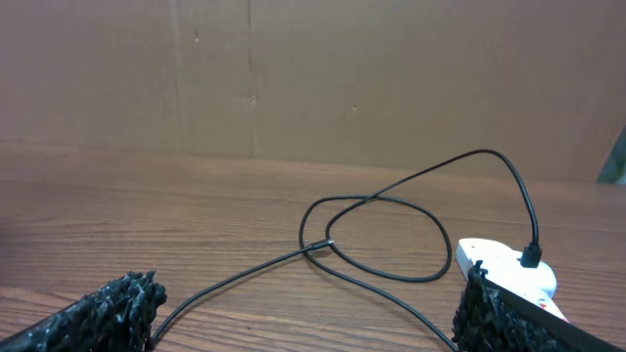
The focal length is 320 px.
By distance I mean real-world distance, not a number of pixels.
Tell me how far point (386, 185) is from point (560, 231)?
25.7 centimetres

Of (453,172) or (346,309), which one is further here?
(453,172)

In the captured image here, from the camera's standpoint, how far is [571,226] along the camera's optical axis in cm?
46.1

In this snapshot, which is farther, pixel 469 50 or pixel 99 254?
pixel 469 50

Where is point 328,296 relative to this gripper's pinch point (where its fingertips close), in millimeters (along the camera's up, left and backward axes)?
(-91, -19, -232)

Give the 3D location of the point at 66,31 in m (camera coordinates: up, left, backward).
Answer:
(0.267, 0.456, -0.587)

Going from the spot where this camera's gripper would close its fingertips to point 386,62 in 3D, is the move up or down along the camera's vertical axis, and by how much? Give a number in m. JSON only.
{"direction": "up", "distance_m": 0.232}

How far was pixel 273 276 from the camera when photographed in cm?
35.0

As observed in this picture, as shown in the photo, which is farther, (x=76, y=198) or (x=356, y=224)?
(x=76, y=198)

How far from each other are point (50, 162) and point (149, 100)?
217 mm

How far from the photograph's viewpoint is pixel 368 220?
45.6 cm

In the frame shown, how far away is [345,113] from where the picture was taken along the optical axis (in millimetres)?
597

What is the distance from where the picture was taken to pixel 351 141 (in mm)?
617

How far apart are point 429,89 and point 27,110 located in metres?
0.811

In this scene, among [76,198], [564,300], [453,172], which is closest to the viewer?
[564,300]

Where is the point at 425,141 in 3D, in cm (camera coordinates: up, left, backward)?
(6.3, -22.0, -60.2)

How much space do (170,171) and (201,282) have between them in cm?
30.3

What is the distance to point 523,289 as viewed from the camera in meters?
0.279

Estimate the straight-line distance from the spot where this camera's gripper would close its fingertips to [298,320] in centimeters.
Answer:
23.0

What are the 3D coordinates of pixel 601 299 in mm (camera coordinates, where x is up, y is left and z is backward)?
(-134, -310, -336)

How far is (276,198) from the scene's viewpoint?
50.2cm

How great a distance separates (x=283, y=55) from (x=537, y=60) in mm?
432

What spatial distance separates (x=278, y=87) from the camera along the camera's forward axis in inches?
23.25

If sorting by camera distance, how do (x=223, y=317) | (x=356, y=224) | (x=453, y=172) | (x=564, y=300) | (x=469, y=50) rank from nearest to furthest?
(x=223, y=317) → (x=564, y=300) → (x=356, y=224) → (x=469, y=50) → (x=453, y=172)

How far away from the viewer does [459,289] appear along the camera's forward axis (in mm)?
340

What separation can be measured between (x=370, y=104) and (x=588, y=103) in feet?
1.231

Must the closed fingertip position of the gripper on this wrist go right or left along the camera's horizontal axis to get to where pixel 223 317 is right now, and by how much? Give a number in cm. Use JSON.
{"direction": "left", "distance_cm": 8.2}
